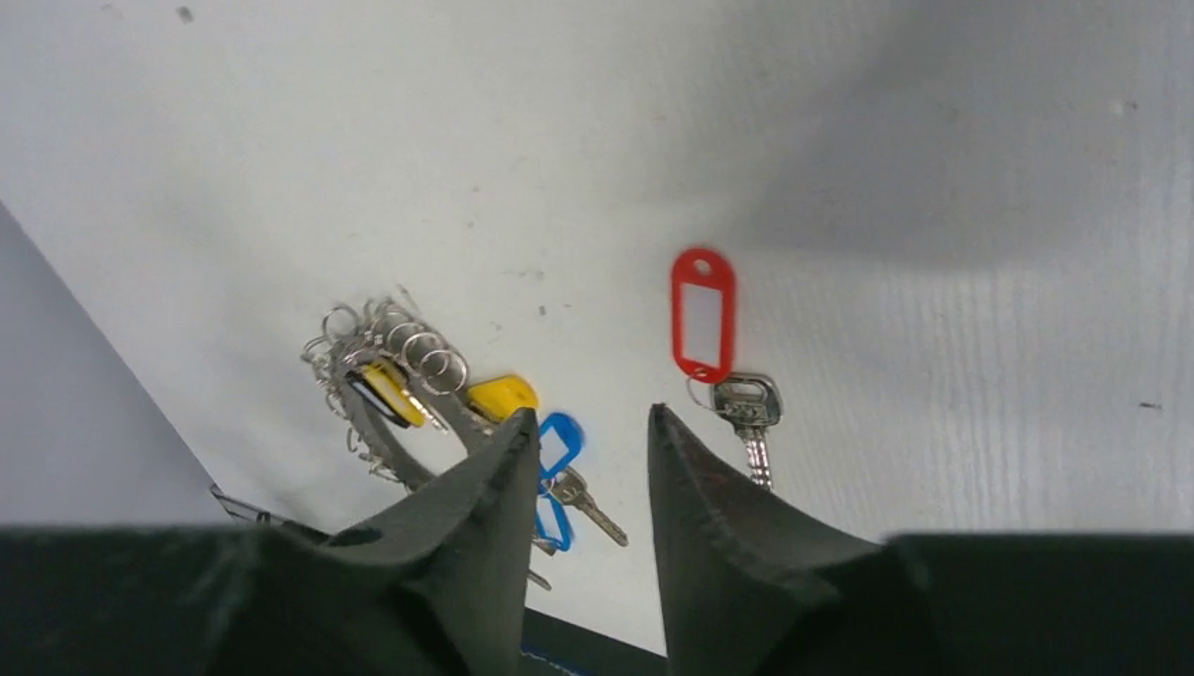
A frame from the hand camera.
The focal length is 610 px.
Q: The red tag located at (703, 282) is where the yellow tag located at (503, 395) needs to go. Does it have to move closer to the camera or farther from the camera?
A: closer
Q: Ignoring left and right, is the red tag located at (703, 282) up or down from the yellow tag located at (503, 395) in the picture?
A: up
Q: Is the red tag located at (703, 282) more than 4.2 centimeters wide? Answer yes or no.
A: No
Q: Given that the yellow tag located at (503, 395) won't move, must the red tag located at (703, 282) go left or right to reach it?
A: left
